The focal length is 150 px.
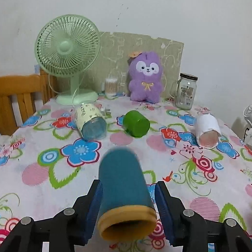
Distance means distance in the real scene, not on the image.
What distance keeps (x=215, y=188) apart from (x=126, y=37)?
62.7cm

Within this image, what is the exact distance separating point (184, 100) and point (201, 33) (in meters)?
0.370

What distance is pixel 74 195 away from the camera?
194mm

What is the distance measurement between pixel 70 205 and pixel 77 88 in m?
0.470

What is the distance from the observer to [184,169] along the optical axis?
0.857 ft

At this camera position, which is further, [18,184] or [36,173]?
[36,173]

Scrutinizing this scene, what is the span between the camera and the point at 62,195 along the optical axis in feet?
0.625

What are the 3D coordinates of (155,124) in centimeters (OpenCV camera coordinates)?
(8.5, -0.6, 42.2)

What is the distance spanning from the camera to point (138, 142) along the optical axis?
1.095 feet

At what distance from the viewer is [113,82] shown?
61.3 cm

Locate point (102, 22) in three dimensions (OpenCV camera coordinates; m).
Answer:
(-0.102, -0.452, 0.529)

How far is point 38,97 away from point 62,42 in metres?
0.386

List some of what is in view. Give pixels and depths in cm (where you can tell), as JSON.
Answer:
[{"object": "lidded glass jar", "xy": [186, 92]}, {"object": "teal cup", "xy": [124, 189], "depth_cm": 12.7}, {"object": "white cup", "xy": [208, 133], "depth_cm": 31.6}, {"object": "purple plush toy", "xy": [146, 80], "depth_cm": 55.8}, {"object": "wooden chair", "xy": [5, 94], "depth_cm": 59.3}, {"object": "green cup", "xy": [136, 123], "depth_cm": 33.2}]

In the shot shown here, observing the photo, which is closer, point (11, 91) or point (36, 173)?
point (36, 173)

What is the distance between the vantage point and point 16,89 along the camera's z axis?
1.936 ft

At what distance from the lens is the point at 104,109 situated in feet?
1.459

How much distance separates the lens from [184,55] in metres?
0.603

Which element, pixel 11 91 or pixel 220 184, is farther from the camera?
pixel 11 91
